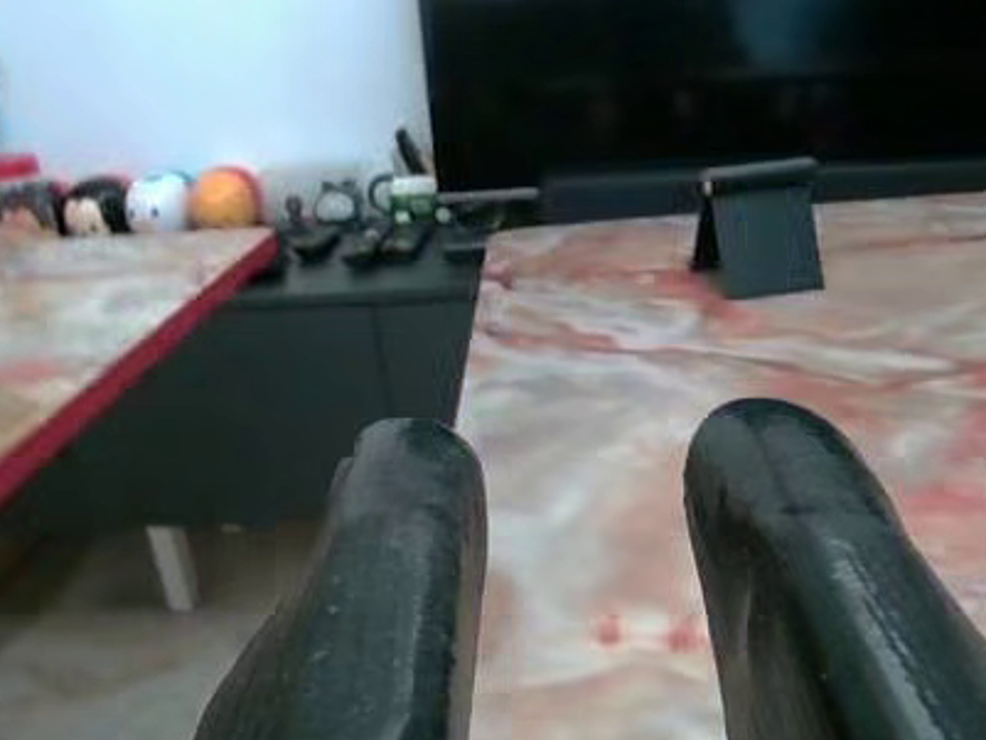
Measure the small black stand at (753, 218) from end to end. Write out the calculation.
Actual size ≈ 8.3 cm
Edges: (750, 165), (758, 295)
Size in the image = sqrt((758 - 750)^2 + (295 - 165)^2) = 130 px
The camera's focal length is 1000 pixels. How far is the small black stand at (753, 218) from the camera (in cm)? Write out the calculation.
Depth = focal length * actual size / size in the image = 1000 * 8.3 / 130 = 63.8 cm
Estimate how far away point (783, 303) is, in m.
0.615
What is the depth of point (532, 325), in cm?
61.8
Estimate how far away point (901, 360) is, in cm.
51.5
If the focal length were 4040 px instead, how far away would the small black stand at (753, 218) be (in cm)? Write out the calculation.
Depth = focal length * actual size / size in the image = 4040 * 8.3 / 130 = 257.9 cm
